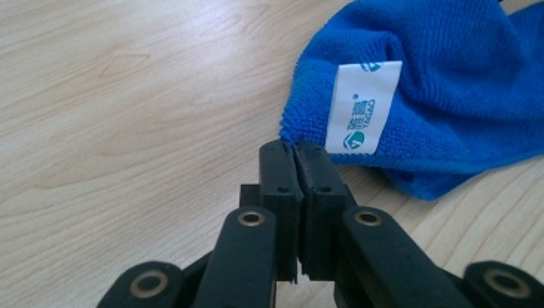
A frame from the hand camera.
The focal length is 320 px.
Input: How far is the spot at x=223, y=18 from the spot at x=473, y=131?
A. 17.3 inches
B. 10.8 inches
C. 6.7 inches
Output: C. 6.7 inches
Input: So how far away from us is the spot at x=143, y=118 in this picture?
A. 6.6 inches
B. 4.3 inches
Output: A. 6.6 inches
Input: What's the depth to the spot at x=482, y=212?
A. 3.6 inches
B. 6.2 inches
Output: B. 6.2 inches
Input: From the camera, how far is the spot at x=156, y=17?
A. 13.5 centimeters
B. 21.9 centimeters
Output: B. 21.9 centimeters
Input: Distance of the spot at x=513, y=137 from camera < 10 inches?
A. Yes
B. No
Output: A. Yes
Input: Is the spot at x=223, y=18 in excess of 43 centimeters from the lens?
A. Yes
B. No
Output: B. No
